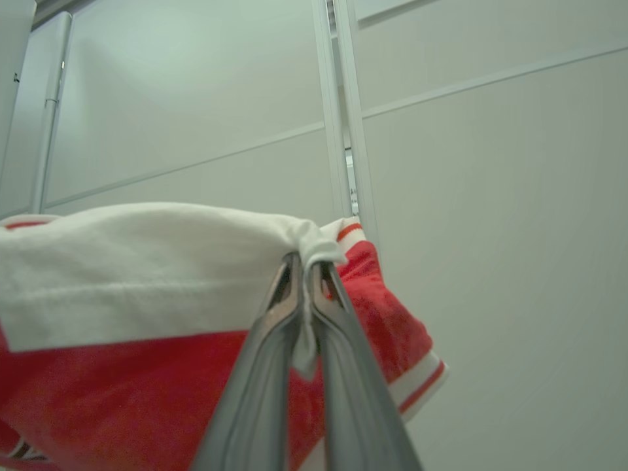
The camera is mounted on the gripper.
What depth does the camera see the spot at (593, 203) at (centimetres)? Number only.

45.7

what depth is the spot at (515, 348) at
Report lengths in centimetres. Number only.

48.1

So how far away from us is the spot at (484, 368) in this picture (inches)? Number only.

19.4

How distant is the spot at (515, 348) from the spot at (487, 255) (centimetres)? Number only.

14.0

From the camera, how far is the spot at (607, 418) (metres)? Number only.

0.434

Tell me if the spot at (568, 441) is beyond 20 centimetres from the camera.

yes

